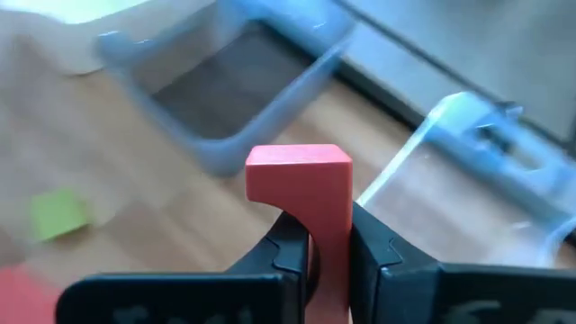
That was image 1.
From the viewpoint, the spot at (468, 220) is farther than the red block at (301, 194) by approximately 8.3 inches.
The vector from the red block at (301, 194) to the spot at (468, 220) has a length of 10.9 inches.
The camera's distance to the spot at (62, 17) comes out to 9.6 inches.
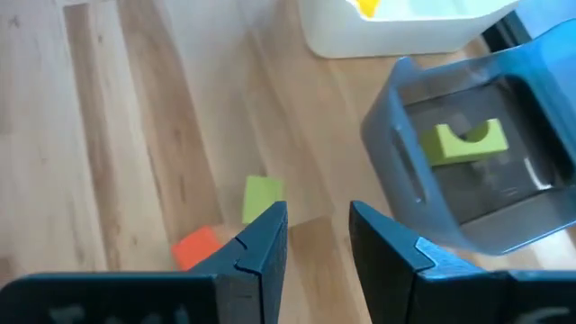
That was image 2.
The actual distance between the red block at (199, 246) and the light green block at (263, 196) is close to 2.3 inches.
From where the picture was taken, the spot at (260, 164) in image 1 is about 3.1 inches away.
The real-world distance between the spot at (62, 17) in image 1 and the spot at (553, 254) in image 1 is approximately 19.8 inches.
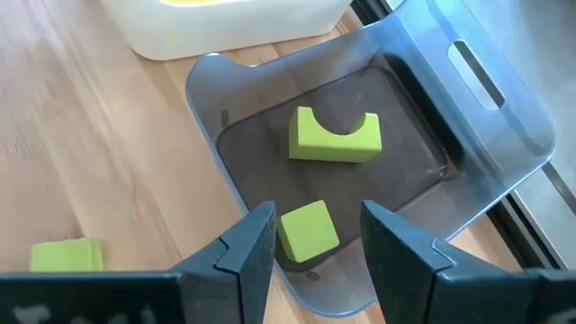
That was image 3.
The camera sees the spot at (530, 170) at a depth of 6.9 inches.
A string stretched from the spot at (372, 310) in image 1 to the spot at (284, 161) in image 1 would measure 1.7 inches.
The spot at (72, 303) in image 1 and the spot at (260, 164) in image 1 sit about 2.0 inches from each other.
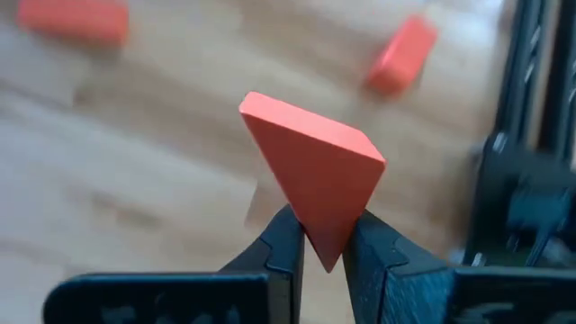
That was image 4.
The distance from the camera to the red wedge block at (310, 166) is 3.1 inches.
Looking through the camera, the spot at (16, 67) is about 7.8 inches away.
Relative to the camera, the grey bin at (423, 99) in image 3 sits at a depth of 10.1 inches.
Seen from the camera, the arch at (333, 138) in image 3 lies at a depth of 7.9 inches.
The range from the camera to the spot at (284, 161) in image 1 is 3.2 inches.
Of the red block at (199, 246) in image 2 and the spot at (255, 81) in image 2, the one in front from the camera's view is the red block at (199, 246) in image 2.
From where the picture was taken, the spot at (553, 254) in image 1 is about 11.5 inches away.
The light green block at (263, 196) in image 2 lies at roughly 8.8 inches from the camera.
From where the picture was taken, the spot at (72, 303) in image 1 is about 1.4 inches away.
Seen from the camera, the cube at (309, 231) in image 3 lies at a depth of 7.1 inches.
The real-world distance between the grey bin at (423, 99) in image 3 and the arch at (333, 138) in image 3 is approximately 4.3 inches.
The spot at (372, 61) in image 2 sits 11.4 inches from the camera.
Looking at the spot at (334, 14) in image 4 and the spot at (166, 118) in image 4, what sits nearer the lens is the spot at (166, 118) in image 4.
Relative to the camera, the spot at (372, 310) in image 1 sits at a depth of 2.6 inches.
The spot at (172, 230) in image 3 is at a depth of 7.4 inches.
